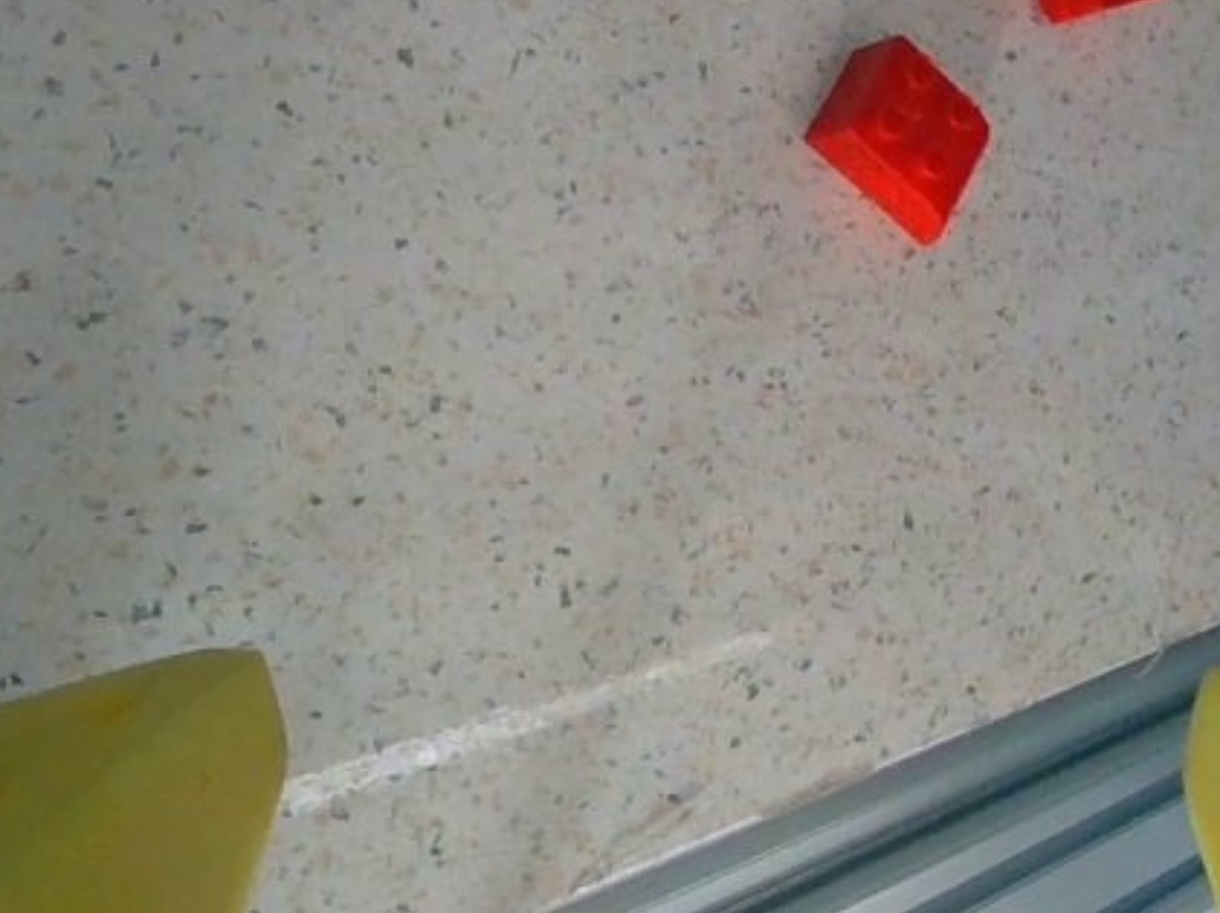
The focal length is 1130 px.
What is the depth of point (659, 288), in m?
0.271
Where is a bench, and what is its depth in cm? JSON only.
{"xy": [372, 340], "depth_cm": 23.7}
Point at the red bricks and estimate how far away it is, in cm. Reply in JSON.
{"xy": [896, 134], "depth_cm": 28.0}
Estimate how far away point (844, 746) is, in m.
0.296
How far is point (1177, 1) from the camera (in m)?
0.366
